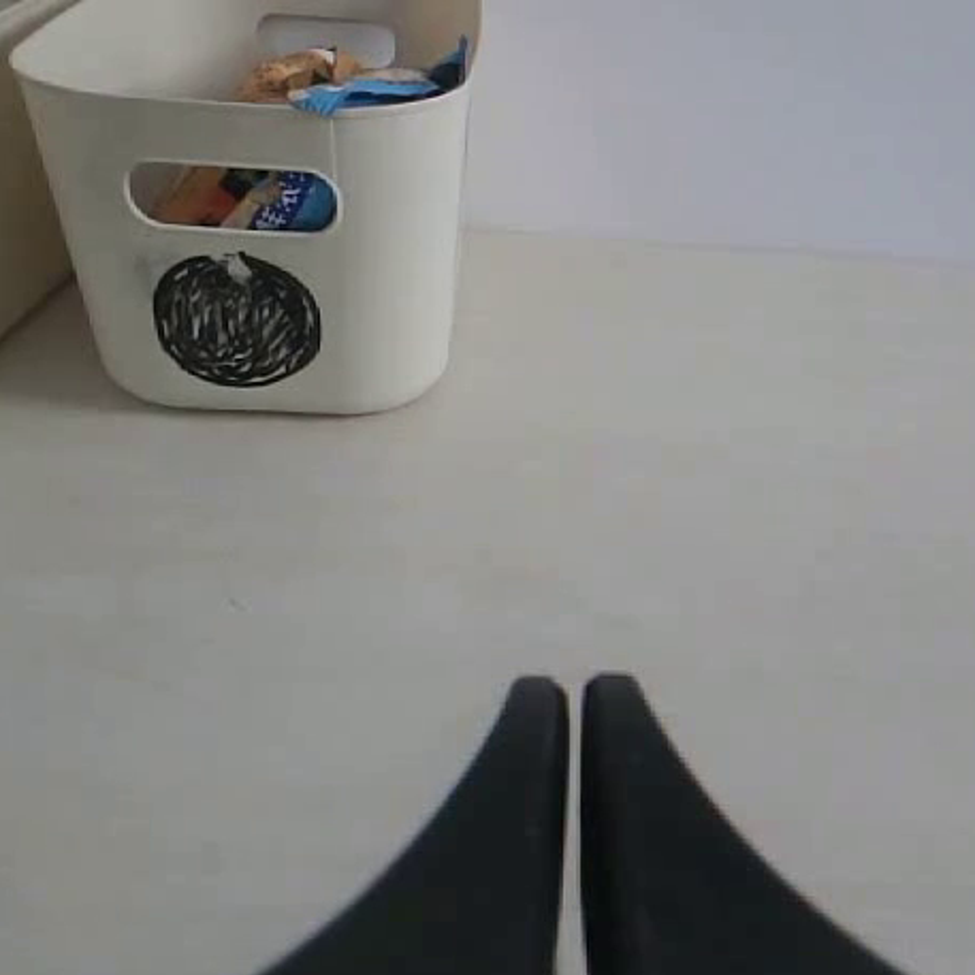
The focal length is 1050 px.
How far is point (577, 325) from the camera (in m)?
0.565
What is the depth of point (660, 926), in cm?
7.0
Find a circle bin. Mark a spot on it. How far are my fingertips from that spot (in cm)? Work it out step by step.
Where the fingertips would meet: at (585, 747), depth ≈ 12.0 cm
Circle bin: at (344, 331), depth ≈ 44.4 cm
Ahead = object depth − fingertip depth = 44.4 − 12.0 = 32.4 cm
Right of the fingertips ≈ -10.3 cm
Down from the fingertips ≈ -8.9 cm
Total distance = √(ahead² + right² + down²) = √(32.4² + (-10.3)² + (-8.9)²) = 35.1 cm
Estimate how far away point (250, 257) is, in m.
0.419
